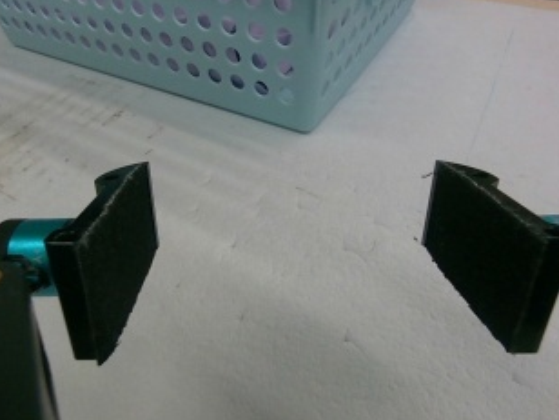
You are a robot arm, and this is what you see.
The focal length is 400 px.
### If I drew a straight line from the basket at pixel (238, 53) to the spot at (146, 390), how long would it be, in centimetres?
15.5

### In this picture, how far from the camera is the basket at pixel (238, 53), in centimetres?
19.5

### what depth is the spot at (383, 99) at
[centimetres]
23.8

### Find the depth of the spot at (541, 179). [centimetres]
19.1

### So how far away from us is the spot at (158, 219) in this picture, in centimetres?
17.6

### Please tell me the depth of the spot at (354, 79) as seen from the camera. [centimetres]
24.9

### The spot at (227, 130) and the spot at (146, 390): which one is nearer to the camera?
spot at (146, 390)

